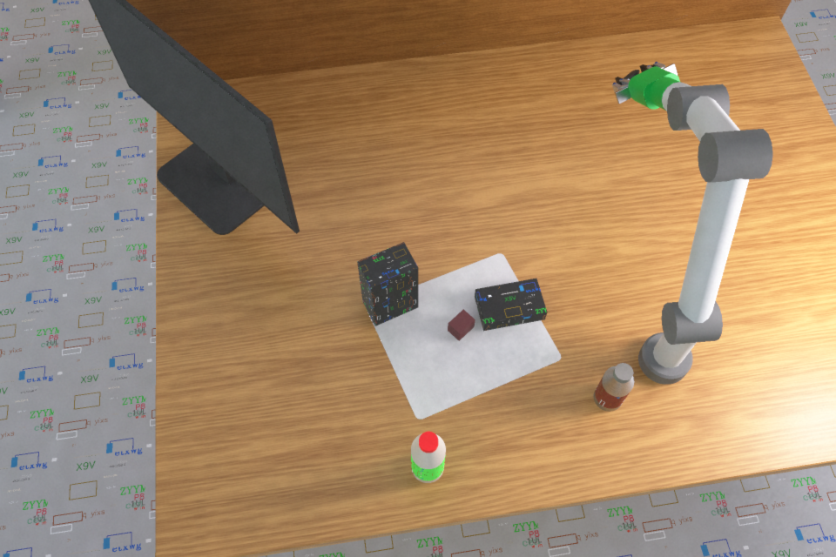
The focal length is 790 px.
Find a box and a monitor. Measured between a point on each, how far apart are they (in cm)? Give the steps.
Box: pixel (510, 304), depth ≈ 143.1 cm
Monitor: pixel (204, 123), depth ≈ 139.2 cm
Difference across the image ≈ 63.1 cm
Depth difference = 143.1 - 139.2 = 3.9 cm
Straight-line distance = √(difference across the image² + depth difference²) = √(63.1² + 3.9²) = 63.2 cm
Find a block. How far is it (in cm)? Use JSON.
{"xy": [461, 325], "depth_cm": 141.1}
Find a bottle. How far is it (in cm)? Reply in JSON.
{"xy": [614, 387], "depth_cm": 129.0}
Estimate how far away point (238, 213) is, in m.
1.551
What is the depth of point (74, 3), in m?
2.877
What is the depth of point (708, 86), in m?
1.219
